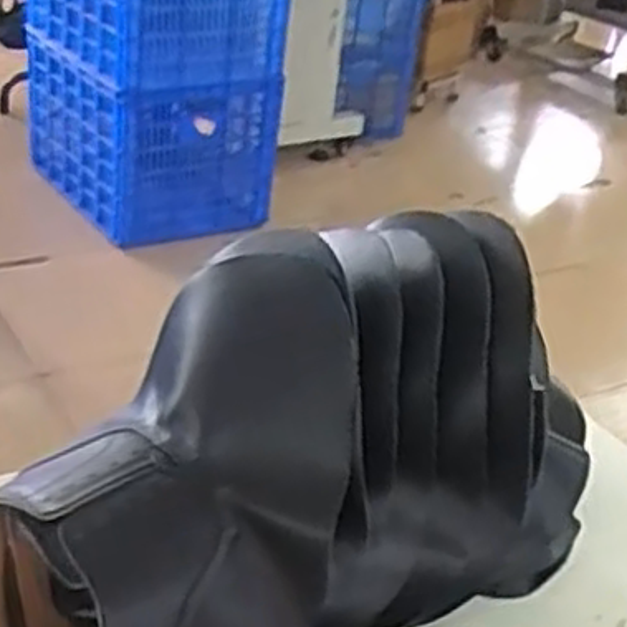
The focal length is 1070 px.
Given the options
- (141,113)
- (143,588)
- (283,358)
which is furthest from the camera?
(141,113)

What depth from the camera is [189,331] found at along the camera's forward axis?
0.496 metres

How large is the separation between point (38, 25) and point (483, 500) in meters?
2.567

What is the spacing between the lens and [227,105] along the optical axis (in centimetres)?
265.9

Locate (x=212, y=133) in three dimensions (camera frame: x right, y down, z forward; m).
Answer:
(-0.251, -0.446, 2.676)

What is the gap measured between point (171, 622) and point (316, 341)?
5.34 inches

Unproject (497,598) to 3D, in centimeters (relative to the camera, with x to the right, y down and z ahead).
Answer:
(9.6, 14.9, 56.3)

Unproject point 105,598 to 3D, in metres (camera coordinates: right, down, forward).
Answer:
(-0.085, 0.116, 0.427)

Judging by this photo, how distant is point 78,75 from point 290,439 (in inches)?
94.47

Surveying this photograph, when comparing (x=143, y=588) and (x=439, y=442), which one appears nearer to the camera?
(x=143, y=588)

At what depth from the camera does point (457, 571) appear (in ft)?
1.616

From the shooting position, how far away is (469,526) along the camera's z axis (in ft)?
1.584

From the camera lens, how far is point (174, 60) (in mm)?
2541

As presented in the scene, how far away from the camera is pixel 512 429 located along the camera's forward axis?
494 millimetres

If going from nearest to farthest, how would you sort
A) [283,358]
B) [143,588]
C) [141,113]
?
[143,588] → [283,358] → [141,113]

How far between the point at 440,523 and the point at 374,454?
0.047 m

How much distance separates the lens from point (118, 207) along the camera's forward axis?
2.767 metres

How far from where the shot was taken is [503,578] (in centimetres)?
54.9

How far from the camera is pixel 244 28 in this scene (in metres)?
2.548

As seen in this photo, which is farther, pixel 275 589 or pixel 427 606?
pixel 427 606

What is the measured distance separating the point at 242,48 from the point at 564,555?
2.147 m

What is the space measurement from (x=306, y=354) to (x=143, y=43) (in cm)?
216.8
